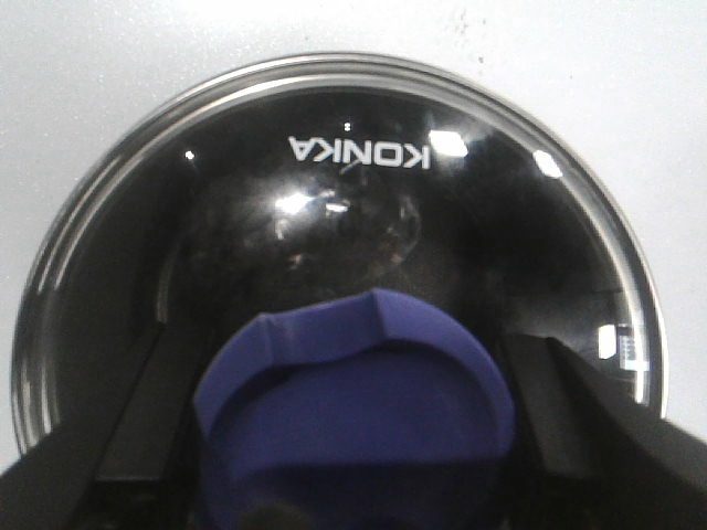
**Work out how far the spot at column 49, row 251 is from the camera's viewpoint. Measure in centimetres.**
14.0 centimetres.

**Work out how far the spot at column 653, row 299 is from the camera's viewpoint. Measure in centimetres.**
14.7 centimetres.

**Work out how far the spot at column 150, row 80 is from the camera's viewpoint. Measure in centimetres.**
22.4 centimetres.

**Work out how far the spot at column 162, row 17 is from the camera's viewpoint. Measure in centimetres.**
22.4 centimetres.

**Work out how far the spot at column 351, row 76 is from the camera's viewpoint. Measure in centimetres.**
14.0 centimetres.

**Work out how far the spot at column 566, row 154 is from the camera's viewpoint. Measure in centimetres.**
14.5 centimetres.

